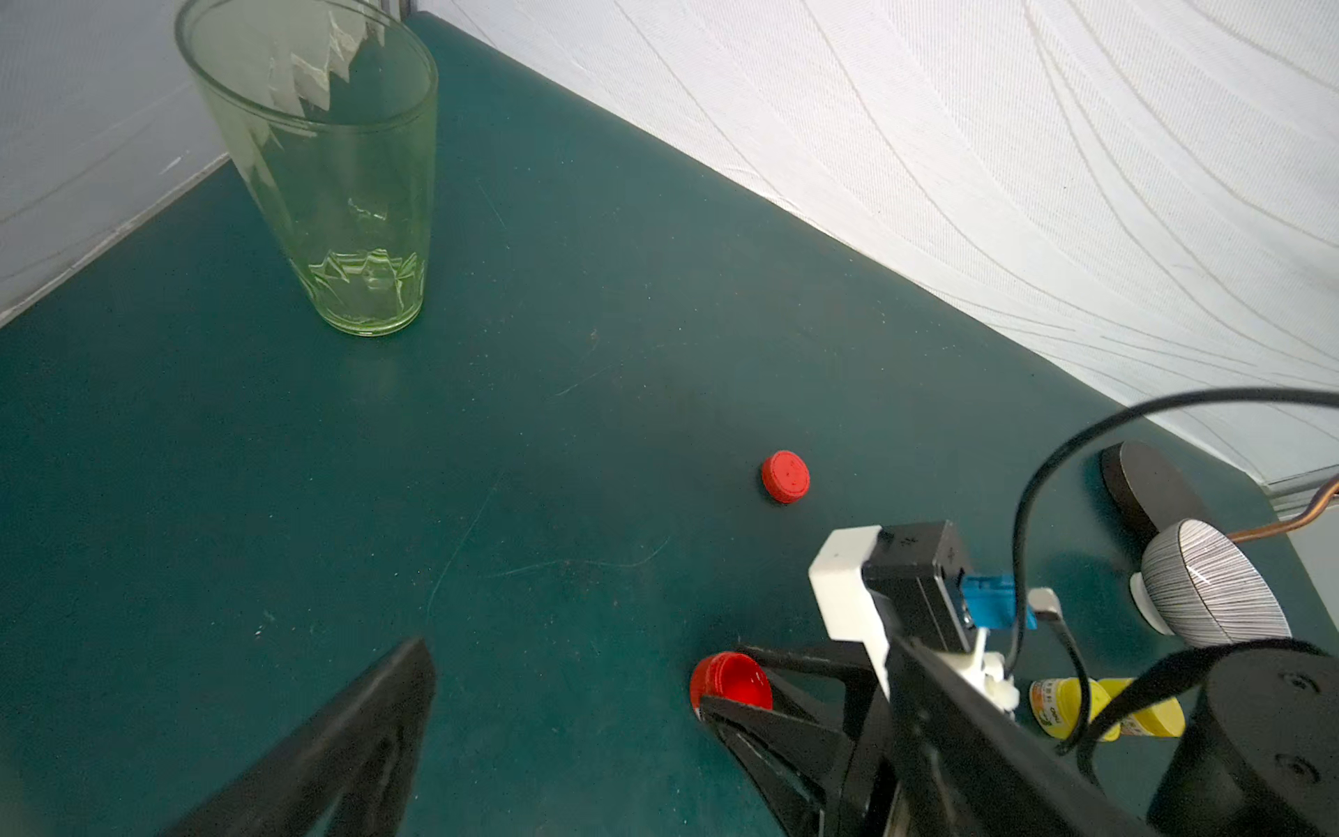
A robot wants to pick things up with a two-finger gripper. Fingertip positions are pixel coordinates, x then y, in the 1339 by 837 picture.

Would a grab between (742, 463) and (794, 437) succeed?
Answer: No

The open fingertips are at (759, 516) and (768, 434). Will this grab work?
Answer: No

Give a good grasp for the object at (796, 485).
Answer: [[759, 445], [804, 514]]

